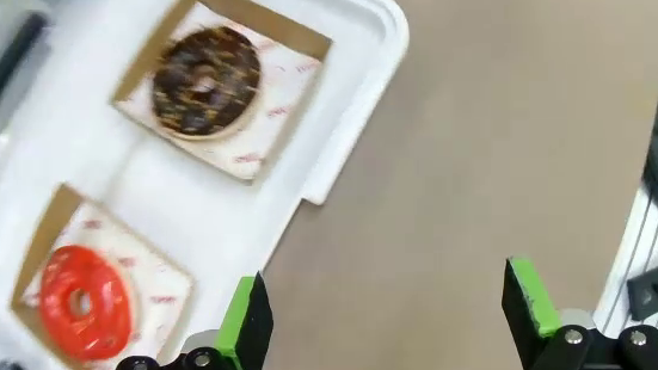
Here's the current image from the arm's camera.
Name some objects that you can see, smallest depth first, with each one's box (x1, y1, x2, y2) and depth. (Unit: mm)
red frosted donut: [39, 246, 133, 362]; 262 mm
chocolate donut: [153, 26, 260, 140]; 309 mm

